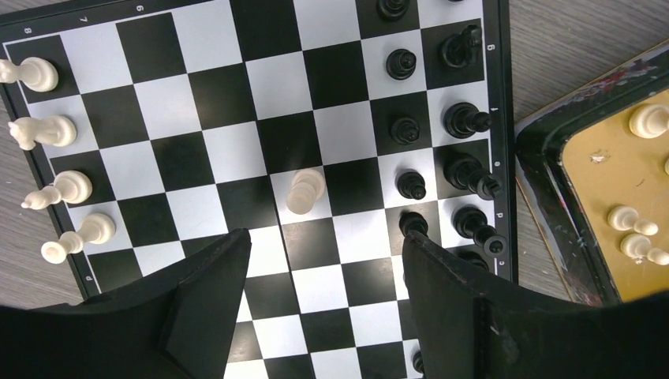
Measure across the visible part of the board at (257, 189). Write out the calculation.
True size ≈ 24.9 cm
Endpoints: (94, 189), (512, 189)
Size in the image = 512 - 94 = 418 px
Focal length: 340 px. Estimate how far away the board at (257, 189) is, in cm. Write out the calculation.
Distance from the camera = focal length * true size / size in the image = 340 * 24.9 / 418 = 20.3 cm
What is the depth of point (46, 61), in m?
0.184
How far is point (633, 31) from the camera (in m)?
0.190
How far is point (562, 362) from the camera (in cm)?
5.1
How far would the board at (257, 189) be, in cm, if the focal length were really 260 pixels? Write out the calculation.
Distance from the camera = focal length * true size / size in the image = 260 * 24.9 / 418 = 15.5 cm
